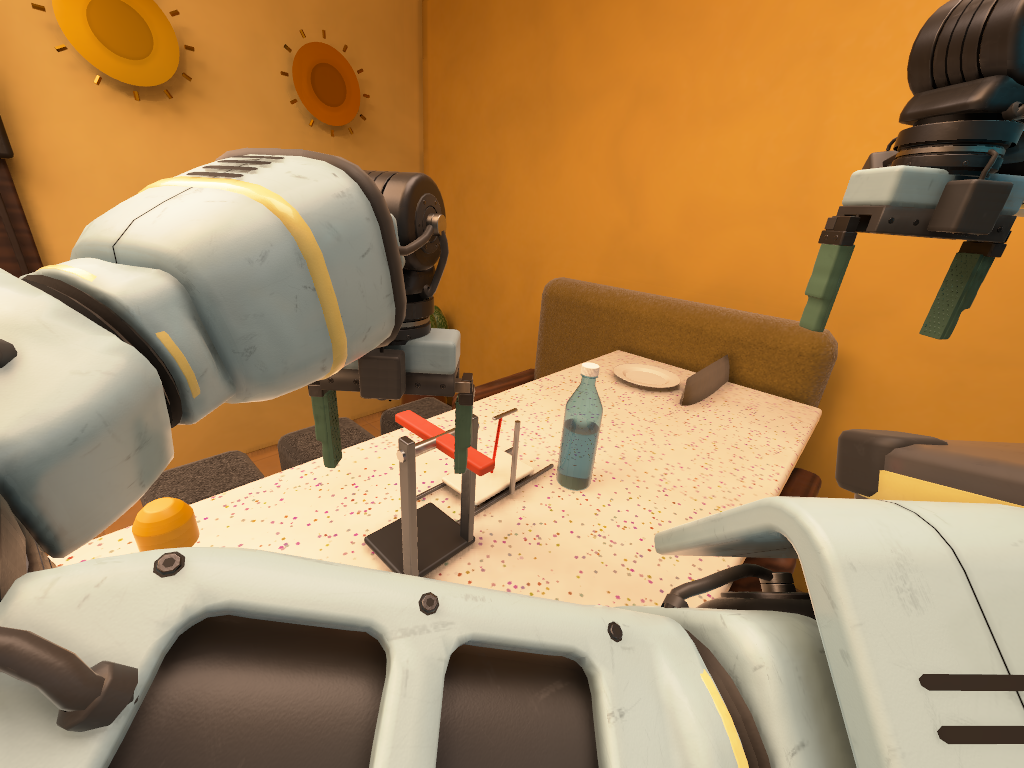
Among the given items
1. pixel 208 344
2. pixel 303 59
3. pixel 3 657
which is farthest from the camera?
pixel 303 59

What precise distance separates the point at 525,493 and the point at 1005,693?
685 mm

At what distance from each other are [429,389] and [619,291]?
151.8 centimetres

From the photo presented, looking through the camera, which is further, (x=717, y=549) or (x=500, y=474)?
(x=500, y=474)

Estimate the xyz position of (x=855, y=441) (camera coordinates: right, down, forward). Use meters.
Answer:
(0.221, 0.037, 0.265)

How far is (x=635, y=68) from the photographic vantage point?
1.652 meters

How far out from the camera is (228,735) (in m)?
0.091

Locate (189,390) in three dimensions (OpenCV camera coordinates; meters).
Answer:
(-0.125, 0.003, 0.159)

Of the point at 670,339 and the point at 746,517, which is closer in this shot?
the point at 746,517

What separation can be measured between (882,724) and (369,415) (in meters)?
3.035

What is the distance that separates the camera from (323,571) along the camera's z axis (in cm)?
11.3

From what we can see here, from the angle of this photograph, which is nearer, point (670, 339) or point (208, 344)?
point (208, 344)

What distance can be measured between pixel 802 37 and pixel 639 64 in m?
0.561

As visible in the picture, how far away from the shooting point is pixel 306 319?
190mm

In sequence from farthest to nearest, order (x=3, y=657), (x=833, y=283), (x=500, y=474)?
(x=500, y=474) → (x=833, y=283) → (x=3, y=657)

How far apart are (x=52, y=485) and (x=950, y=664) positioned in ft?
0.871

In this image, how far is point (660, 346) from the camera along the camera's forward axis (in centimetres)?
159.6

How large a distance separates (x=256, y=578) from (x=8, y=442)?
71 mm

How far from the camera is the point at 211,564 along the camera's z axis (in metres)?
0.102

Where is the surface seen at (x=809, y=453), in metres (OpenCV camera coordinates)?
(1.127, 0.263, 1.558)

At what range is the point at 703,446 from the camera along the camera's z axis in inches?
39.44

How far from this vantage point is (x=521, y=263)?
2287mm

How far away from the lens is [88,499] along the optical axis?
5.14 inches
